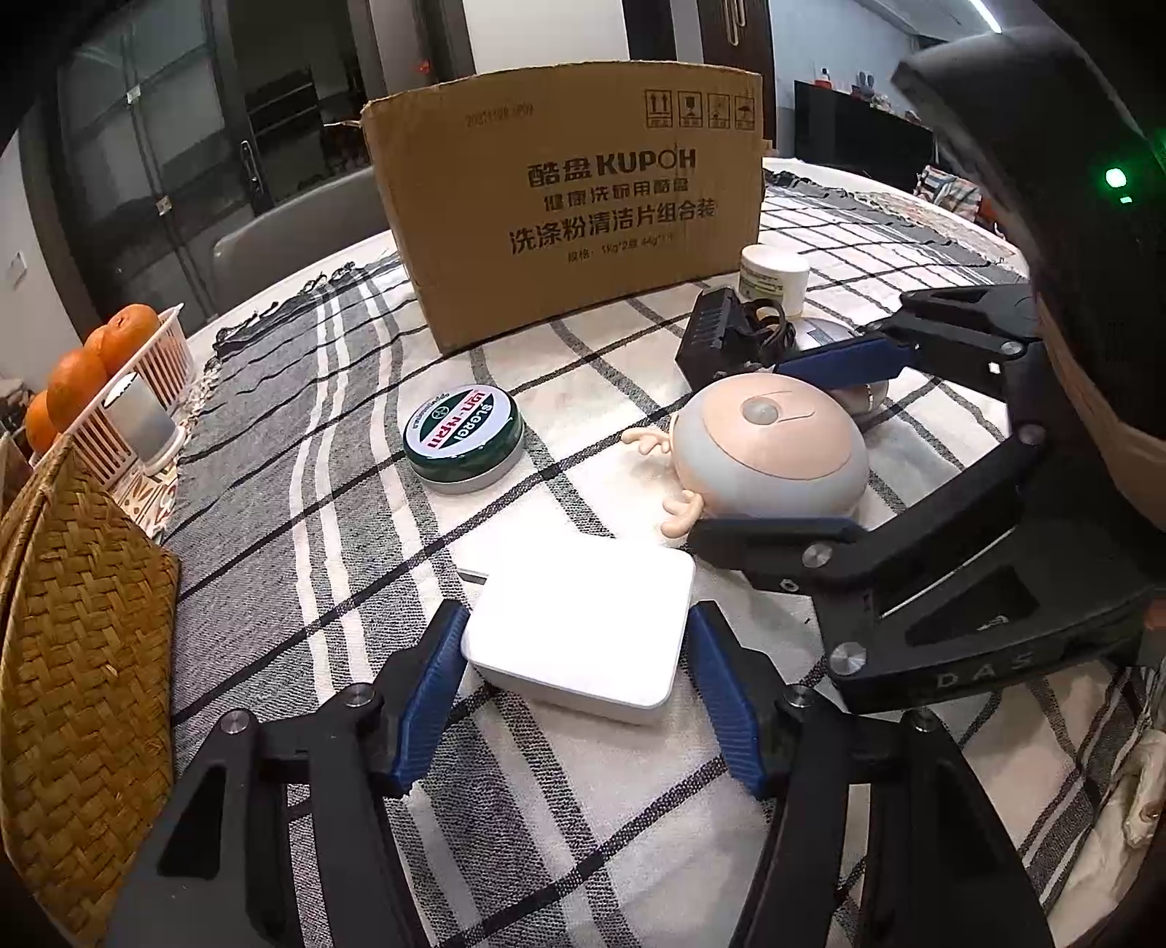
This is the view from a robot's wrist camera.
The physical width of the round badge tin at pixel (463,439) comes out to 4.6 cm.
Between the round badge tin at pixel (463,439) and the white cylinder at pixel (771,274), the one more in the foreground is the round badge tin.
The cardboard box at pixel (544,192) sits 18.9 cm from the camera.
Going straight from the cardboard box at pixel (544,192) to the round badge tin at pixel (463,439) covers 13.7 cm.
